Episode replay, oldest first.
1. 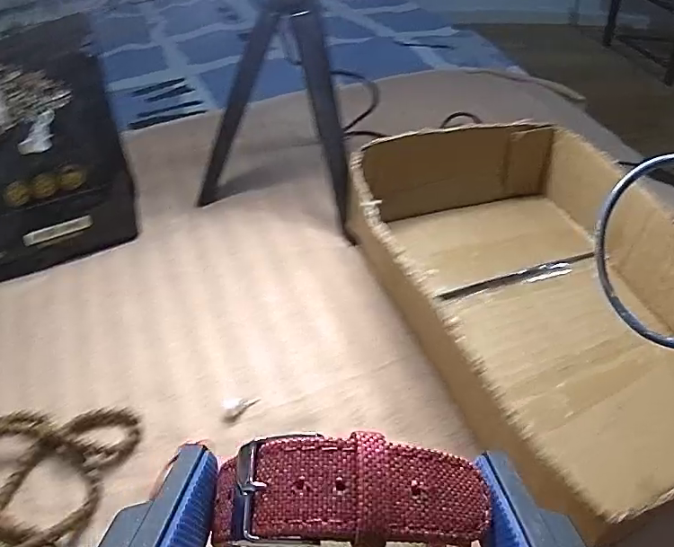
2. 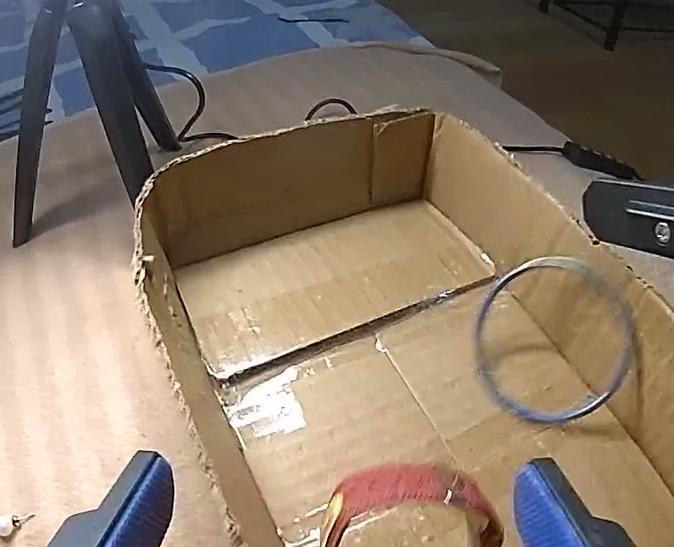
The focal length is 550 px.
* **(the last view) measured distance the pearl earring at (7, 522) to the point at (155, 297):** 0.117 meters.
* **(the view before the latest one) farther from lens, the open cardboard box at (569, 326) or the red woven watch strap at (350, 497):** The open cardboard box.
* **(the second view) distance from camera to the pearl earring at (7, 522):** 0.184 meters.
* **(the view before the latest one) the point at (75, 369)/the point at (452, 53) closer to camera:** The point at (75, 369).
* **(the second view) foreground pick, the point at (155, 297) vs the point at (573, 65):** The point at (155, 297).
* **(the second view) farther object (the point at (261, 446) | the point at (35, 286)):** The point at (35, 286).
